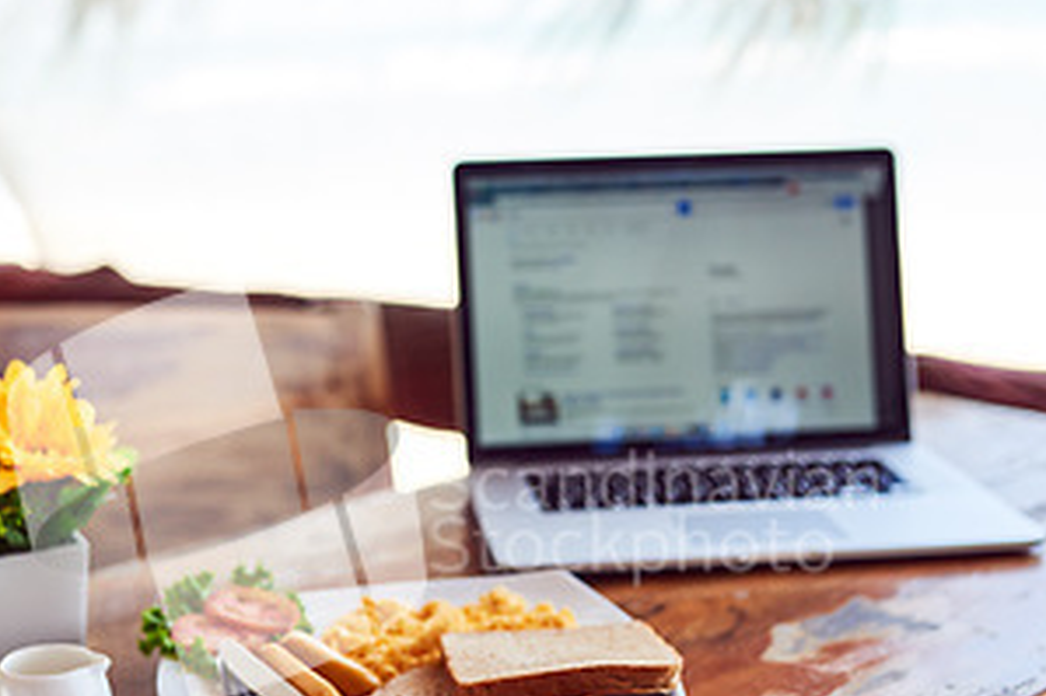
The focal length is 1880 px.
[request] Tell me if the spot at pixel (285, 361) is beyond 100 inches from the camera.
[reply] no
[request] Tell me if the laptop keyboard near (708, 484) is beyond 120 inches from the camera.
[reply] no
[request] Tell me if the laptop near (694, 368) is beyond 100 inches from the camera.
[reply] no
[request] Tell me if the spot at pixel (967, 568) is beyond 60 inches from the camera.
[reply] no
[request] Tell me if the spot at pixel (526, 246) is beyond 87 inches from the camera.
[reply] no
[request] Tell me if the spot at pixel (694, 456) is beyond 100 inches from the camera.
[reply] no
